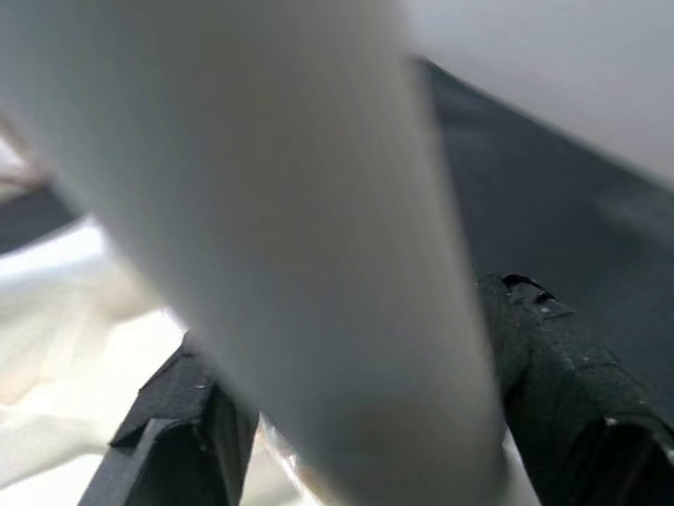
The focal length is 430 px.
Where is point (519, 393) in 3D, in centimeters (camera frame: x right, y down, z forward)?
(3.0, 2.4, 7.1)

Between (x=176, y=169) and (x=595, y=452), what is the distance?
6.8cm

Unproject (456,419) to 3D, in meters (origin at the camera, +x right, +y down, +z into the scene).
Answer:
(0.018, 0.026, 0.065)

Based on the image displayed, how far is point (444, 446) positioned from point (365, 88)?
0.177 ft

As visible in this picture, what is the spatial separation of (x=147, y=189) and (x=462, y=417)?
0.06 metres

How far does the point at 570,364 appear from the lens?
6.2cm

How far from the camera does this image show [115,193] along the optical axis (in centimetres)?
5.9

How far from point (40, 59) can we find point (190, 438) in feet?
0.17

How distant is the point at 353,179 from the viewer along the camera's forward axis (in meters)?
0.06

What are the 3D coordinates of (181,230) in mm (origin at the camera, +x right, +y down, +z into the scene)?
(-22, -3, 59)

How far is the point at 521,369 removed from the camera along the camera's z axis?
0.229ft

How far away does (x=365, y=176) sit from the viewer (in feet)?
0.19

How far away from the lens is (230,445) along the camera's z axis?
6.8 cm

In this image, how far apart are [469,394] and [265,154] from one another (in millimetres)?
46

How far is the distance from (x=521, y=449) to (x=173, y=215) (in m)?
0.07

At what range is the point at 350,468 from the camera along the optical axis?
0.217ft

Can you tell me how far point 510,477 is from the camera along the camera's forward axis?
0.243 feet

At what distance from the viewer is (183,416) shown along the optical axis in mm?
62
